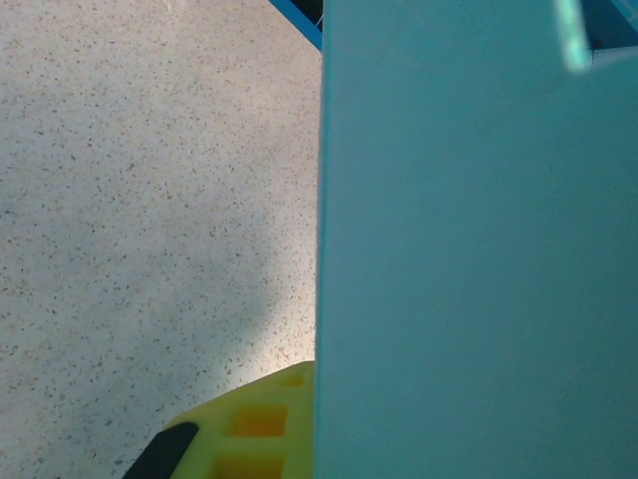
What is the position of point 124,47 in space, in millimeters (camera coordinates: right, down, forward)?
(-212, -208, 417)

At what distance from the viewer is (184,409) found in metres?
0.296

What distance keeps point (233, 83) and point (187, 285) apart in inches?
10.89

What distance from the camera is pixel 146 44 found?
436mm

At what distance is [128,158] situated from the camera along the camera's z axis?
0.363 meters

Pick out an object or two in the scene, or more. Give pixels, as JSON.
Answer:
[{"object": "card", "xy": [478, 250]}]

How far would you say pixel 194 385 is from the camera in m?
0.308

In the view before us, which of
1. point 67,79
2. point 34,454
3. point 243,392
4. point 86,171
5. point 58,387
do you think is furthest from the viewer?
point 67,79

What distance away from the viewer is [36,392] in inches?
10.00

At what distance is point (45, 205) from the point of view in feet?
1.005

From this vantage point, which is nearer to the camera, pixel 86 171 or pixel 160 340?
pixel 160 340

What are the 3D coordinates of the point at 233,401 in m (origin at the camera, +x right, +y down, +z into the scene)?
(-0.015, 0.030, 0.070)

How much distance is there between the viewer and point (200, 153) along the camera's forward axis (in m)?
0.411

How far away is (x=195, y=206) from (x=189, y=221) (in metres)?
0.019

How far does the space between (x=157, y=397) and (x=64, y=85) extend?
297mm

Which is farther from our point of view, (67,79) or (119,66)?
(119,66)

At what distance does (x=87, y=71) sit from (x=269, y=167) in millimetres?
205

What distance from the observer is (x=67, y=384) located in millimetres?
264
